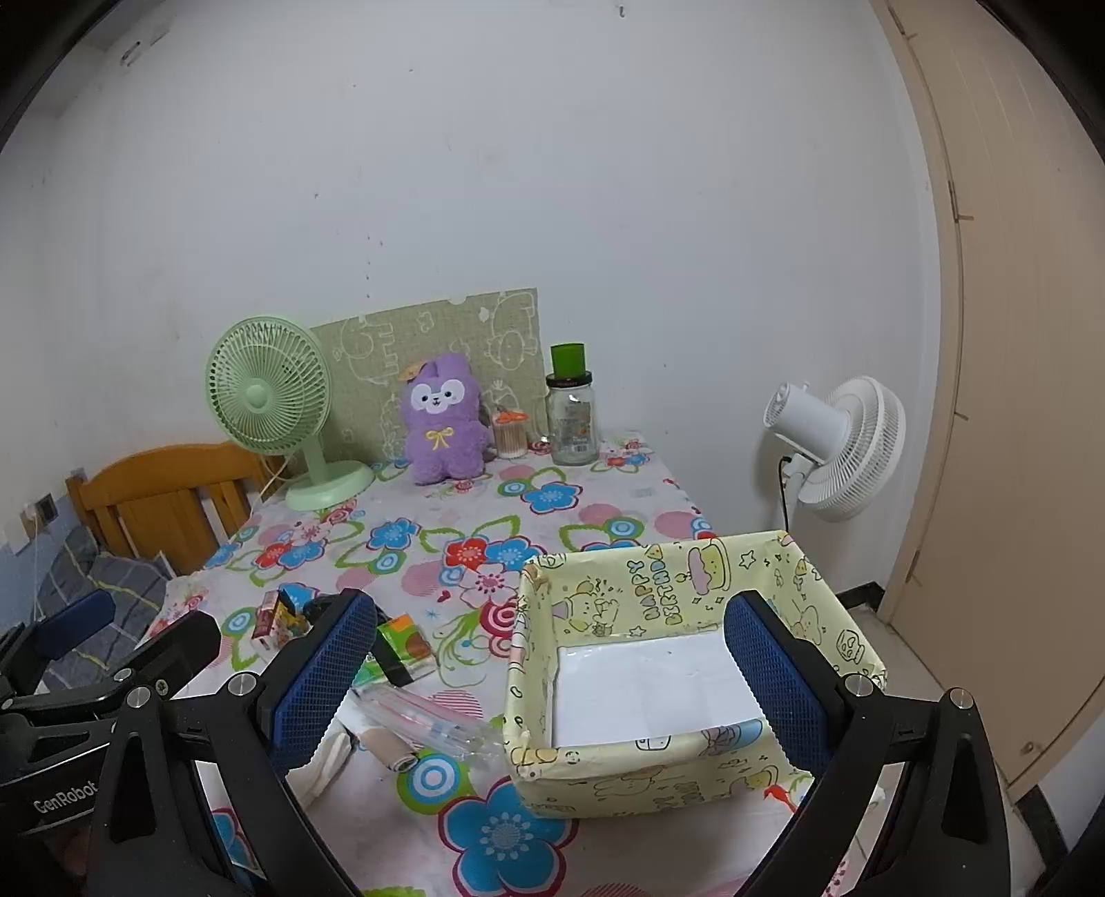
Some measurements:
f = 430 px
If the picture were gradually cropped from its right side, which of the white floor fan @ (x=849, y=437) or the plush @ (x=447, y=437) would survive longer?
The plush.
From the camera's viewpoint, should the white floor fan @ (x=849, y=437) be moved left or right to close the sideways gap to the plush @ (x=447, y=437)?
Left.
